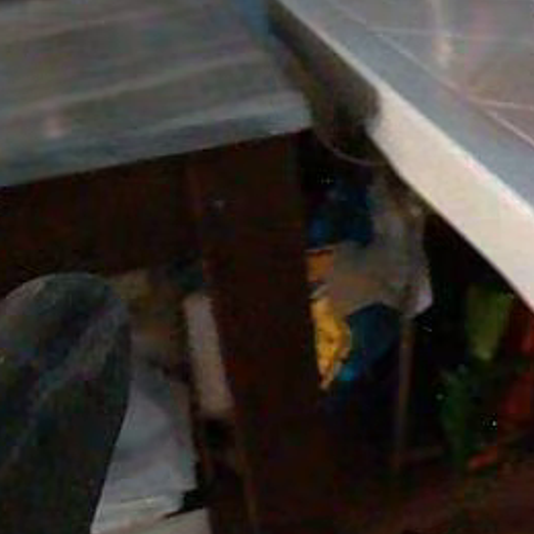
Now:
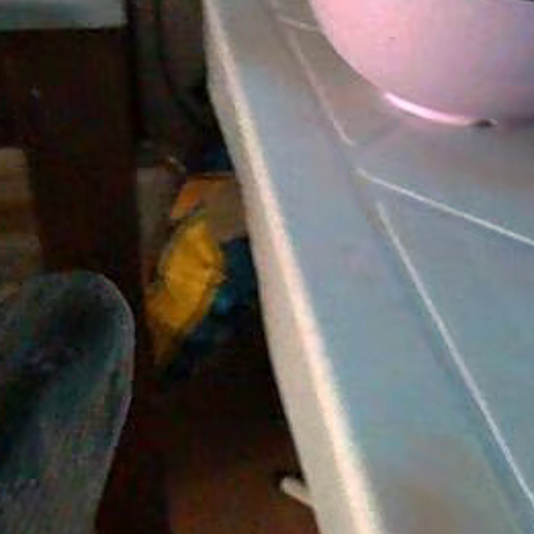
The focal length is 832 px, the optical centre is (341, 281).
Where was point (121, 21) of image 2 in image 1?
[308, 124]
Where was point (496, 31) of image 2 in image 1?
out of view
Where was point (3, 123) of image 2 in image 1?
[193, 238]
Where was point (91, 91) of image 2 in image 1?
[276, 194]
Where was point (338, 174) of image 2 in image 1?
out of view
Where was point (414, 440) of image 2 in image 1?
out of view
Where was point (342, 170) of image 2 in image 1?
out of view
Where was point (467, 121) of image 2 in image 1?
out of view
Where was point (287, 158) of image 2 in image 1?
out of view
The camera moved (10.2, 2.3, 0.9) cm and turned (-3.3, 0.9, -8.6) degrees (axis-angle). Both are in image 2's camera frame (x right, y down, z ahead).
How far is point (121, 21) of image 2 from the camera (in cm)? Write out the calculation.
In image 1: (308, 124)
Lens distortion: small
Corrected for the turn = (308, 124) rotated by (3.3, -0.9, 8.6) degrees = (322, 70)
Parallax in x = 322 − 121 = 201 px
Pixels from centre = 322 − 341 = -19 px
Depth = (focal length × move right − pixels from centre × move ahead) / parallax = (832 × 10.2 − (-19) × 0.9) / 201 = (8486.4 − (-17.1)) / 201 = 8503.5 / 201 = 42.3 cm
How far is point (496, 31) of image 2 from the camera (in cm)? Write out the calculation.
In image 1: out of view, so can't triangulate
Depth by eye ≈ 25.0 cm
